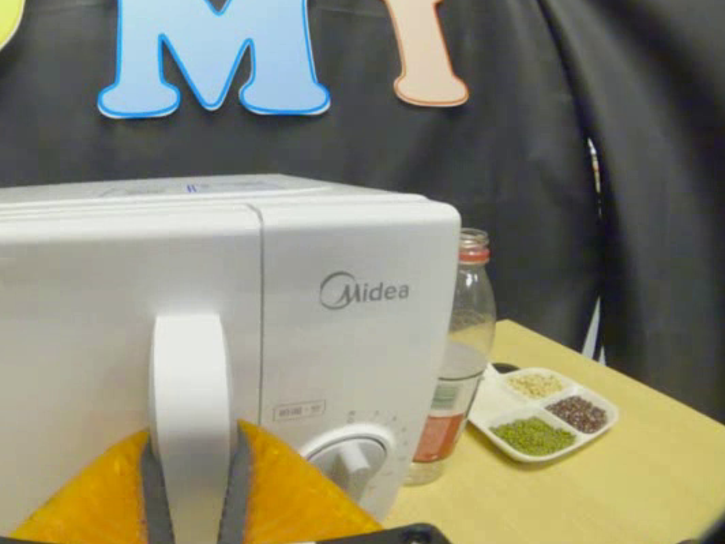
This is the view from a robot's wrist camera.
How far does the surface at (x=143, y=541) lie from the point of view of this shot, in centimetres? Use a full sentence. In camera coordinates, the surface at (x=143, y=541) has a depth of 7 centimetres.
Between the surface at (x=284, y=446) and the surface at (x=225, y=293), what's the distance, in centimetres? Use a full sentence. distance from the surface at (x=284, y=446) to the surface at (x=225, y=293) is roughly 6 centimetres
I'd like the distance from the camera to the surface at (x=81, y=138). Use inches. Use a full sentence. Along the camera's viewing axis, the surface at (x=81, y=138) is 18 inches out.
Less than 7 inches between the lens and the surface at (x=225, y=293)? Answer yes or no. Yes.
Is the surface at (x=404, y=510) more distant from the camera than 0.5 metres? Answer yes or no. No.
